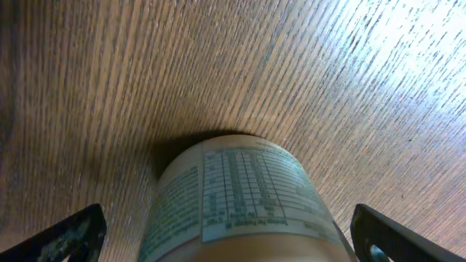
Q1. Distance between end-effector fingertips and the labelled jar near [240, 190]? [centimetres]
A1. around 3.6 centimeters

